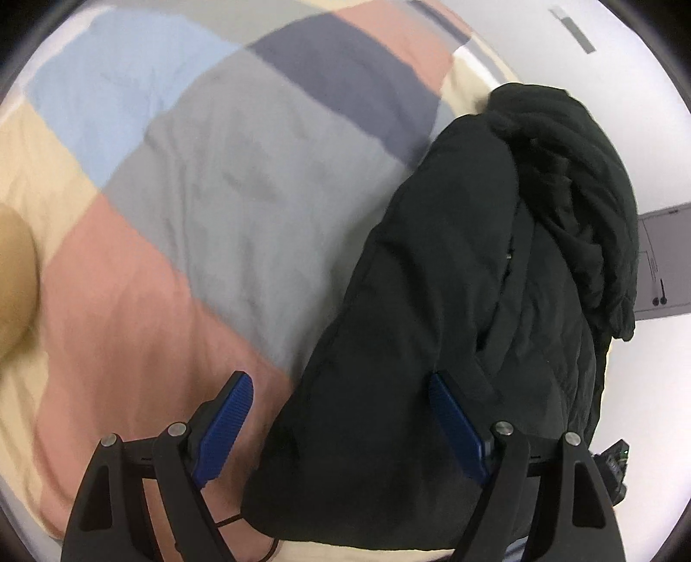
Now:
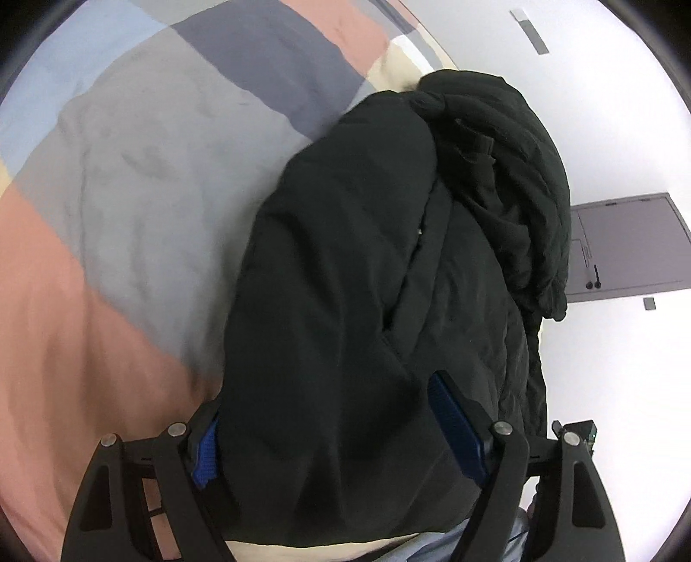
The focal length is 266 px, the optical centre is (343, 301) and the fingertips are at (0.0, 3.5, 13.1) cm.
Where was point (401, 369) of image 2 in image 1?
[489, 388]
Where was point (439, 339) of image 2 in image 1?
[521, 359]
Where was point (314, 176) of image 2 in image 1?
[419, 206]
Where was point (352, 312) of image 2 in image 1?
[448, 333]
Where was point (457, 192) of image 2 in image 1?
[538, 214]
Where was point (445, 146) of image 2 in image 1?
[525, 168]
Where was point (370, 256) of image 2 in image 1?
[469, 282]
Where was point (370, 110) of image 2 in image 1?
[458, 138]
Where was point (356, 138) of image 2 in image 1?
[452, 169]
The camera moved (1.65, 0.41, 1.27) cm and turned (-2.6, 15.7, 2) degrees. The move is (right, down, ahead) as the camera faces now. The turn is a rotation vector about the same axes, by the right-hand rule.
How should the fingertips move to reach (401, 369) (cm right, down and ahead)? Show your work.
Match in image 1: (489, 388)
Lens distortion: too large to triangulate
Estimated depth ≈ 12.4 cm
Right of the camera ≈ 2.8 cm
Down from the camera ≈ 3.3 cm
From the fingertips = (right, down, depth) - fingertips = (2.8, 3.3, 12.4) - (0.0, 3.5, 13.1) = (2.8, -0.2, -0.7) cm
Between the fingers? maybe
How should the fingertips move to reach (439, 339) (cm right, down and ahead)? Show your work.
Match in image 1: (521, 359)
Lens distortion: too large to triangulate
Estimated depth ≈ 15.9 cm
Right of the camera ≈ 6.0 cm
Down from the camera ≈ 2.4 cm
From the fingertips = (right, down, depth) - fingertips = (6.0, 2.4, 15.9) - (0.0, 3.5, 13.1) = (6.0, -1.1, 2.8) cm
Between the fingers? no
